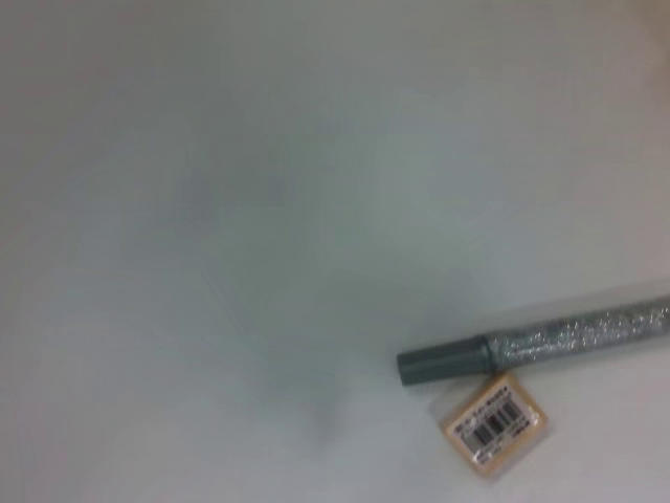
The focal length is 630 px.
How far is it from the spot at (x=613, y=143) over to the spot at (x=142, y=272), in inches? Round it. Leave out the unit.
7

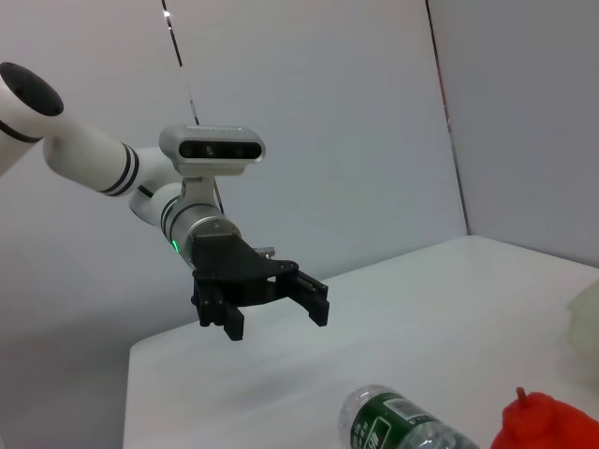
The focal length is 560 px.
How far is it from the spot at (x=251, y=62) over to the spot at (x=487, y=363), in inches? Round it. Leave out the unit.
22

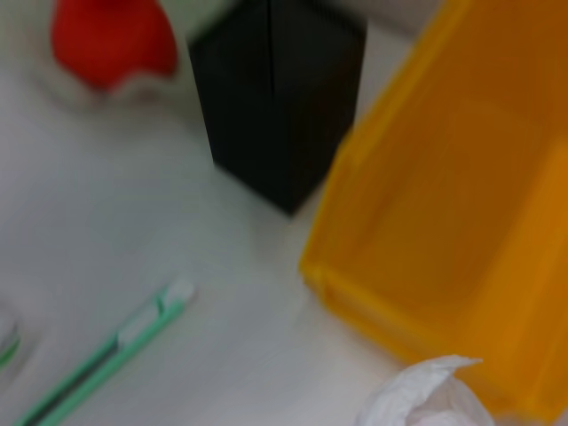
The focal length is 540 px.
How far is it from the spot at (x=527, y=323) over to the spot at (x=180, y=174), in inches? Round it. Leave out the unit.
10

